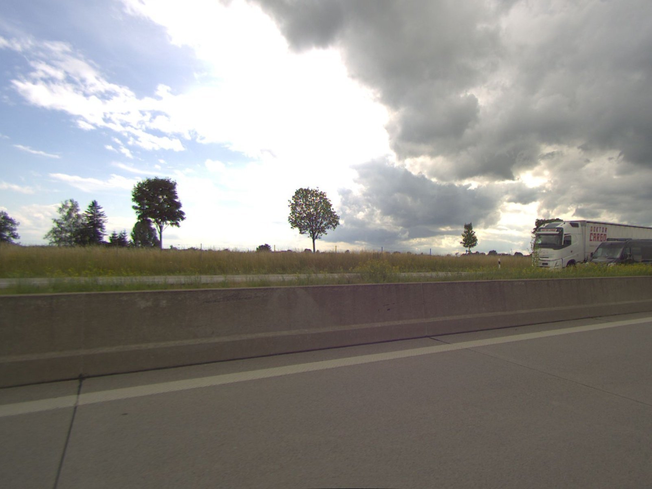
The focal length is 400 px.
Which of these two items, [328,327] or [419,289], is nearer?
[328,327]

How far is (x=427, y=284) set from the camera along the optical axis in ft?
23.3

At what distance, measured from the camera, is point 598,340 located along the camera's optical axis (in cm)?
640

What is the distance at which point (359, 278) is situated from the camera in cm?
709

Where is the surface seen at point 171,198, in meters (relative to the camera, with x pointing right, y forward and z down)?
(-12.72, 34.36, -3.63)

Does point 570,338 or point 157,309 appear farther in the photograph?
point 570,338

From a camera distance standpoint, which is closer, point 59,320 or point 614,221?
point 59,320

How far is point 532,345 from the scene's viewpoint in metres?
5.99

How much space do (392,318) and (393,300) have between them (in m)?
0.30

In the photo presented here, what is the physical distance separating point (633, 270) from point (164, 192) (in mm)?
33651

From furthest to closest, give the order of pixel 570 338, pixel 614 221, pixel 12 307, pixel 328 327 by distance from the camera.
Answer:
pixel 614 221
pixel 570 338
pixel 328 327
pixel 12 307

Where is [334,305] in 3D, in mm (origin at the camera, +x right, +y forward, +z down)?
(133, 6186, 905)

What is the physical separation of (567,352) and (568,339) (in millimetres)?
930

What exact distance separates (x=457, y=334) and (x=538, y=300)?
293 cm

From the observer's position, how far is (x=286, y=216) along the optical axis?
4062cm

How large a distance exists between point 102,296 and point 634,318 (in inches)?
401

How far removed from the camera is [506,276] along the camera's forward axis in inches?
339

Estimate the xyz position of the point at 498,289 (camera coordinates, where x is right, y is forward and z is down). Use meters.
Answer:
(3.50, 7.88, 0.88)

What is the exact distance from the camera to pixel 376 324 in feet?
21.1

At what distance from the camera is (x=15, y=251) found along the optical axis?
2440 cm

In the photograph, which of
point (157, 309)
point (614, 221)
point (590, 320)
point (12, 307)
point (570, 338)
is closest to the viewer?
point (12, 307)

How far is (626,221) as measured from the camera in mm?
31782

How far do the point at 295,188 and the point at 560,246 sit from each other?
23844 mm
